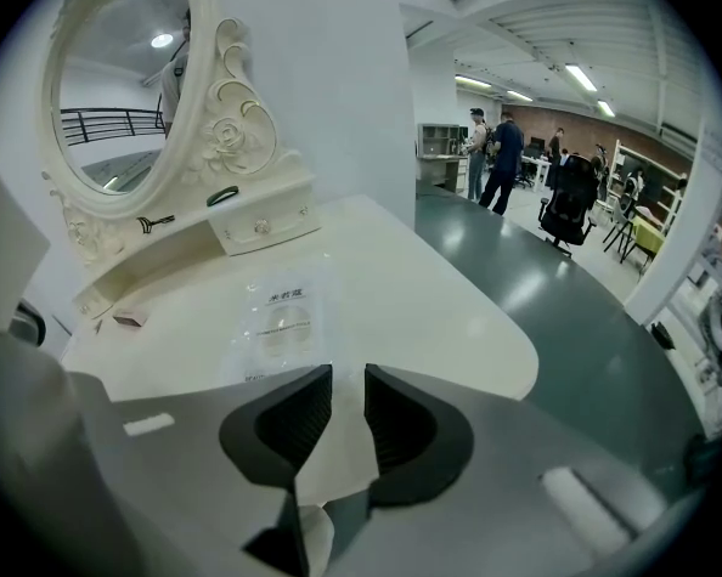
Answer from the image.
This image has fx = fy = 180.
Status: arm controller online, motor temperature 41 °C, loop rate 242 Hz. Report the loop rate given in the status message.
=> 242 Hz
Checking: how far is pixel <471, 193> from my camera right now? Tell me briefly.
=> Depth: 2609 millimetres.
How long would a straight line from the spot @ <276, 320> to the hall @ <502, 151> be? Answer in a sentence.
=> I get 2842 millimetres.
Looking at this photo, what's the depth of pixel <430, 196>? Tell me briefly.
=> Depth: 2618 millimetres.
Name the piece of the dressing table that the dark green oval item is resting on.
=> The top of the small drawer.
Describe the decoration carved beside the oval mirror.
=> The cream frame has a raised rose and curling scrollwork.
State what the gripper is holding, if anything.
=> Nothing; its jaws are empty.
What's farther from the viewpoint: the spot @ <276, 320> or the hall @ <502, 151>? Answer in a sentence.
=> The hall, it's more distant.
